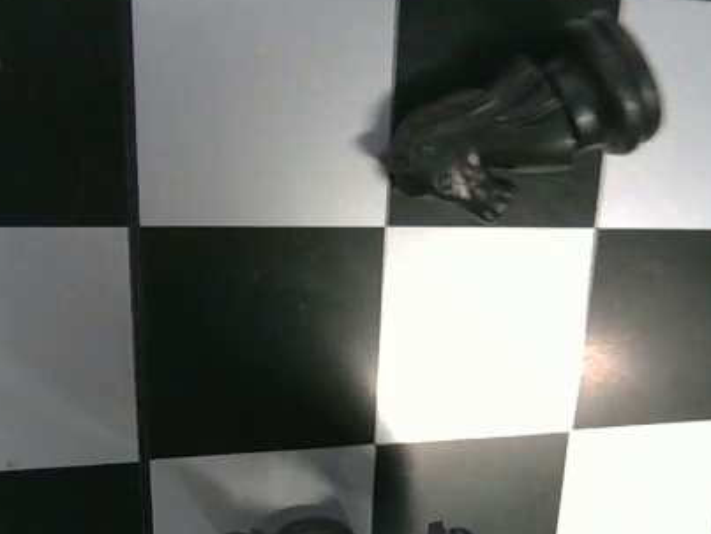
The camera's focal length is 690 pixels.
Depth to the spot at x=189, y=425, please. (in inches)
It's roughly 3.6 inches from the lens.

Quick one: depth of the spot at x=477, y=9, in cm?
Depth: 9.1 centimetres.

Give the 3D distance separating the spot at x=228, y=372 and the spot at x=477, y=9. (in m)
That's roughly 0.057 metres.

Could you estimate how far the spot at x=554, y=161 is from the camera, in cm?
I'd say 8.6 centimetres.

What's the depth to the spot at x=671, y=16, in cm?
Estimated at 9.8 centimetres.

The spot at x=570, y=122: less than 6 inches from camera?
Yep.

